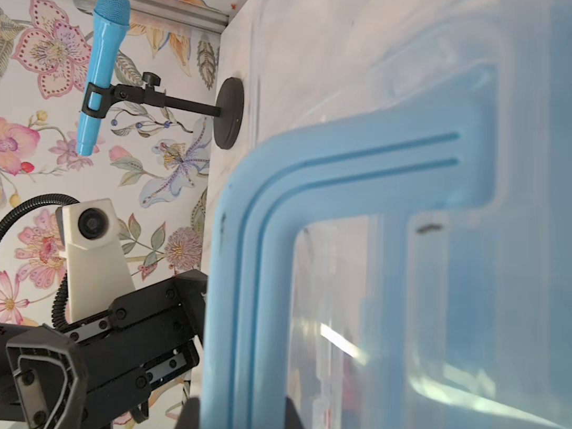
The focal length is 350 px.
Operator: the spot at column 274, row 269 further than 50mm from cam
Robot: yep
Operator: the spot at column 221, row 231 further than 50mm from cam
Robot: yep
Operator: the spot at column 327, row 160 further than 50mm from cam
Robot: yep
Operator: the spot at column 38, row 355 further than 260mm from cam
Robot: nope
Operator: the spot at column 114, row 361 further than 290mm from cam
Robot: nope
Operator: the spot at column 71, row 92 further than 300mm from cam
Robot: yep
